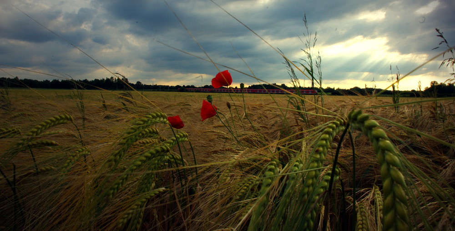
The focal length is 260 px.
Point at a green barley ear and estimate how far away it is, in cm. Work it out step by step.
Location: (36, 133)
Opposite edges: (5, 155), (68, 115)
Apparent span = √((68 − 5)² + (155 − 115)²) = 75 px
Real span ≈ 8.0 cm
Depth = focal length × real span / apparent span = 260 × 8.0 / 75 = 27.7 cm
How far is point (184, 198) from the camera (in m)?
0.28
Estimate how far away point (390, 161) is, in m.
0.14
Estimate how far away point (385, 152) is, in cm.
14.7
